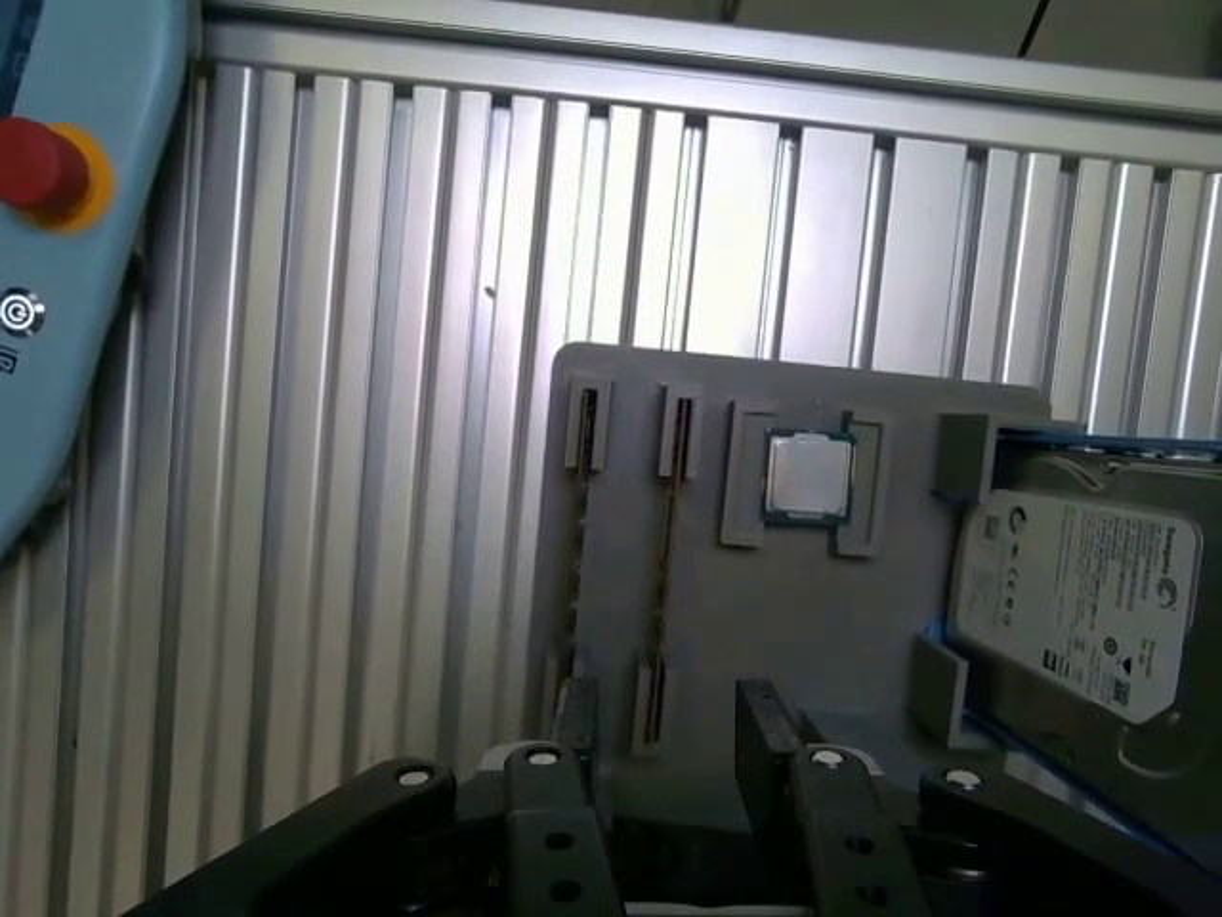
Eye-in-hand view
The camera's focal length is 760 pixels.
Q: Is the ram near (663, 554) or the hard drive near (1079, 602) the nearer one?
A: the hard drive
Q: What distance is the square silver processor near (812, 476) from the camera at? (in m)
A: 0.29 m
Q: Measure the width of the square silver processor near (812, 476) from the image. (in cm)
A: 3 cm
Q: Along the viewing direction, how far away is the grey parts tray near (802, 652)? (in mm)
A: 309 mm
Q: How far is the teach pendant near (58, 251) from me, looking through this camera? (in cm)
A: 26 cm
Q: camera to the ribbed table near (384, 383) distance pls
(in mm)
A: 305 mm
